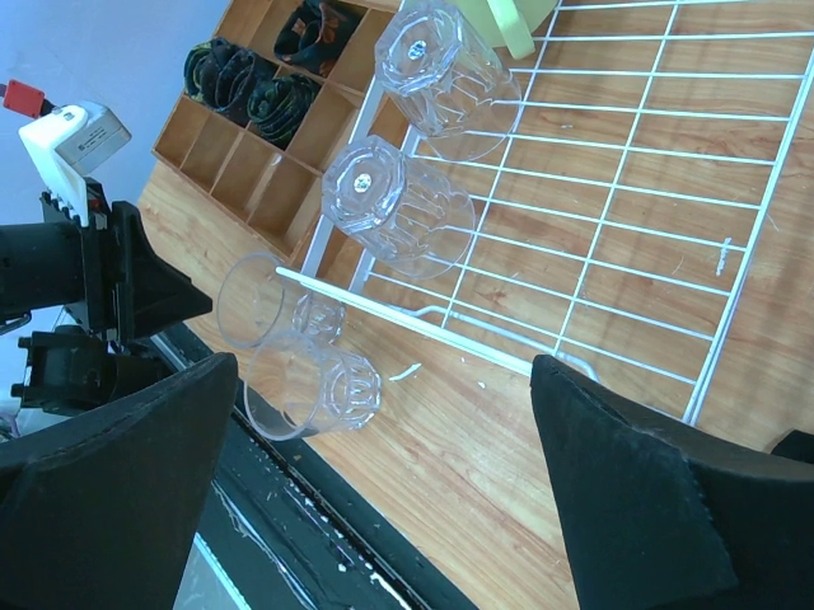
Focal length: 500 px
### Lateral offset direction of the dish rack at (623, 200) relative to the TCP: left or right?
Right

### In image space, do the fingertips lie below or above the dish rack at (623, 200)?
Below

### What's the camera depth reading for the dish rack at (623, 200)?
36.0cm

